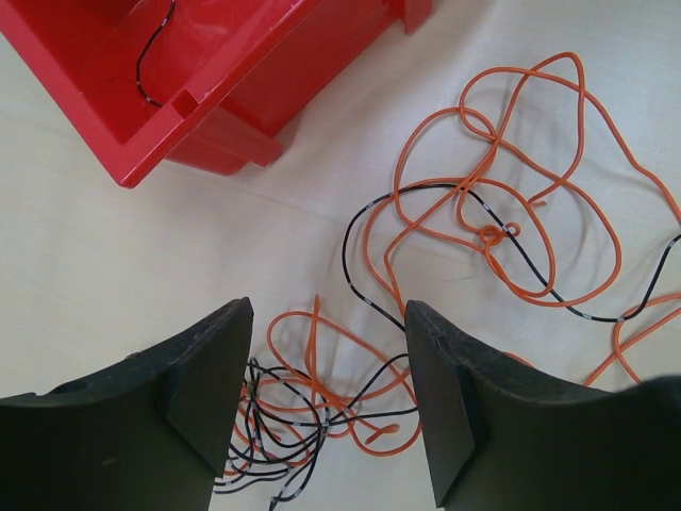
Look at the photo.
The estimated distance from pixel (x=99, y=341) to the red bin at (x=214, y=96) is 172 millimetres.
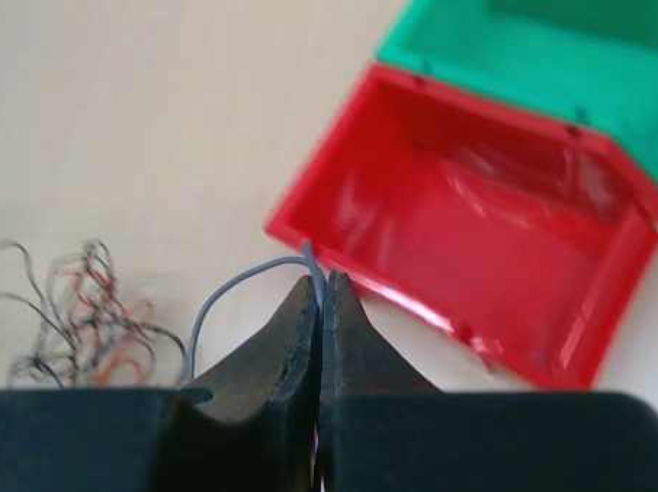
The estimated distance from pixel (x=584, y=195) to pixel (x=648, y=77) is 102 millimetres.
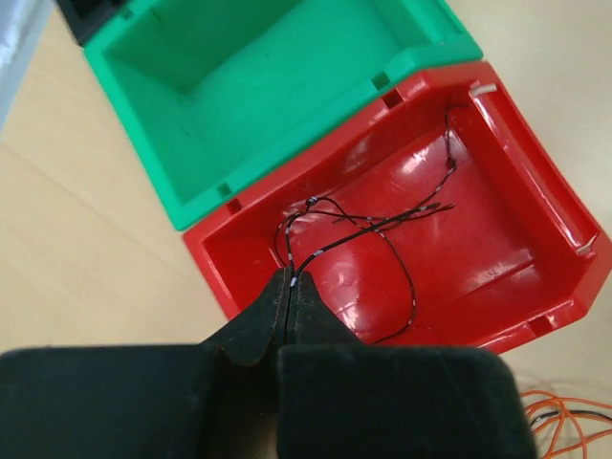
The estimated distance from pixel (x=141, y=204) to pixel (x=408, y=254) is 205 millimetres.
